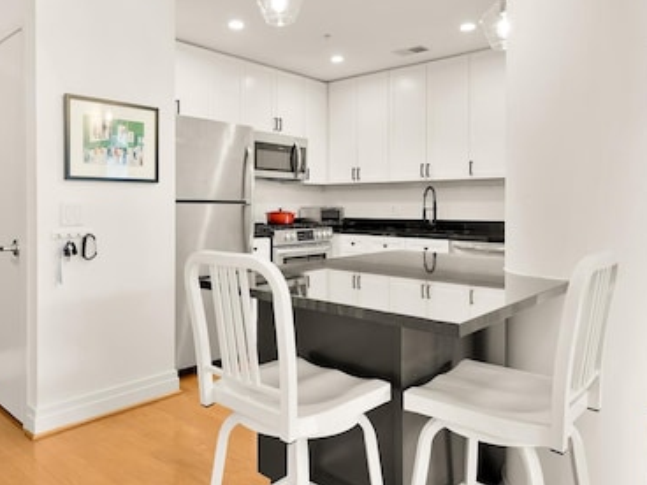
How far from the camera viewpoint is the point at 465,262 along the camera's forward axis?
2267 mm

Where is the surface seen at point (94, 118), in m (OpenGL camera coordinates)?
(-1.27, 0.69, -2.81)

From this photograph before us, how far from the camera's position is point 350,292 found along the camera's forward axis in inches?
60.5

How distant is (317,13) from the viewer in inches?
141

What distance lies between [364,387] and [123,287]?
2024mm

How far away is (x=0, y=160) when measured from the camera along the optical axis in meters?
2.96

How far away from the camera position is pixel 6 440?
2.63 meters

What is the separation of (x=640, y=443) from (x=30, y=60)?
121 inches

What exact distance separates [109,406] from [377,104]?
3.67 m

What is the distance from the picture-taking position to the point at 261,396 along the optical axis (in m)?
1.38

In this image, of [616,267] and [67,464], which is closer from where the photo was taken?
[616,267]

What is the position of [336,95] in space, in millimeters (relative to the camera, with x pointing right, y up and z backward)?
(131, 1559, -5529)

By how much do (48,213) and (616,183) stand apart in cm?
254

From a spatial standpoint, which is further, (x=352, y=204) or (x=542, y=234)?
(x=352, y=204)

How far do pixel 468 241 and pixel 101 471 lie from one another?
3188mm

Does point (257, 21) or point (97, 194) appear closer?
point (97, 194)

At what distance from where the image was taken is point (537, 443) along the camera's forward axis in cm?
131

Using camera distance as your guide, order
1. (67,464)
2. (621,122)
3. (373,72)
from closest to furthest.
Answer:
(621,122), (67,464), (373,72)

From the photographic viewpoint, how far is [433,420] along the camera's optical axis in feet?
4.70

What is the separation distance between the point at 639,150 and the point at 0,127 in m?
3.15

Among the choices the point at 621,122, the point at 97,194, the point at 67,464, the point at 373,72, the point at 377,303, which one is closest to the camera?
the point at 377,303

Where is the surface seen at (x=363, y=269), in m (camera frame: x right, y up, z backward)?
(0.15, -0.10, -2.03)

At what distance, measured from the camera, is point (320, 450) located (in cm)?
185
